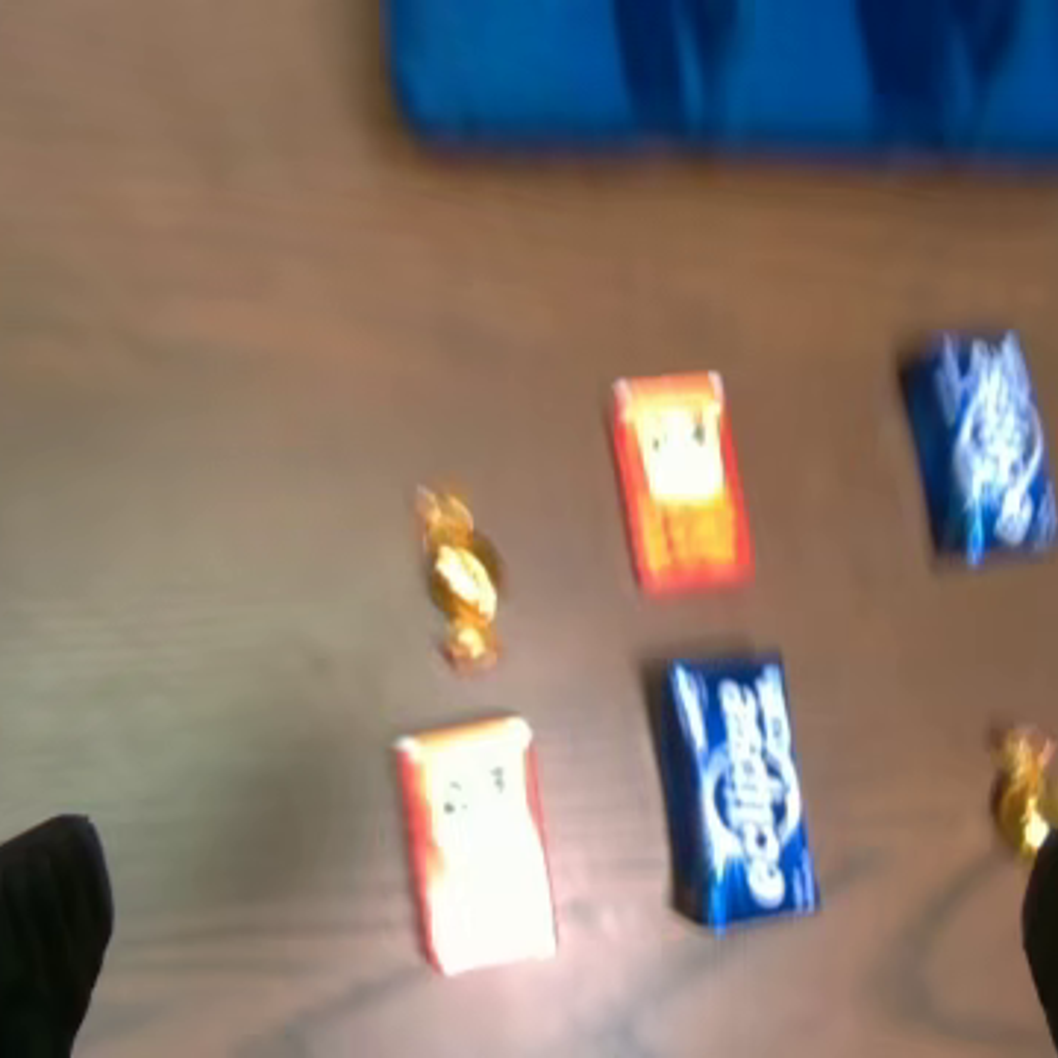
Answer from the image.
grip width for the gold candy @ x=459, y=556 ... 2 centimetres
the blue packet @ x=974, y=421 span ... 8 centimetres
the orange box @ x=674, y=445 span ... 7 centimetres
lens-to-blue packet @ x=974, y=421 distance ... 35 centimetres
